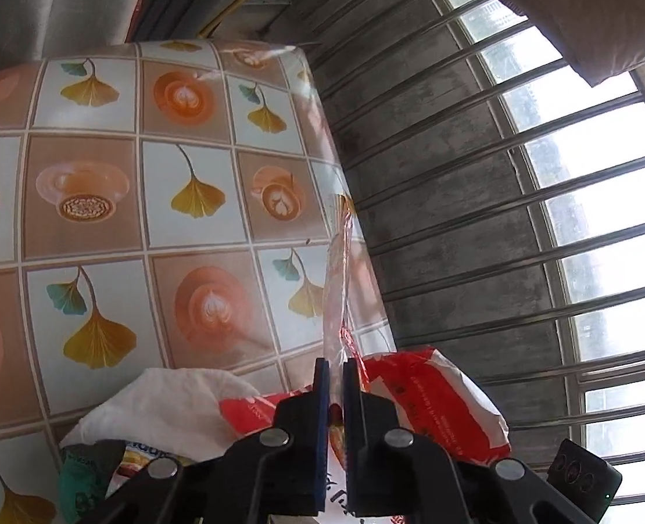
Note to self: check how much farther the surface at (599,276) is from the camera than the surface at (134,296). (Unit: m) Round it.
0.50 metres

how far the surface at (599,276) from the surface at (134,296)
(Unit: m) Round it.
0.99 metres

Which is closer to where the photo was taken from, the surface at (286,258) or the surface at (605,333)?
the surface at (286,258)

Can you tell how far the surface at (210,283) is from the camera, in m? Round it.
0.27 metres

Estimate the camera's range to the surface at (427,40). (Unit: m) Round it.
0.93 metres

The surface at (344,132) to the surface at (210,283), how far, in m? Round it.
1.05 metres

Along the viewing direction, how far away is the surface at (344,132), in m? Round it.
1.19 metres

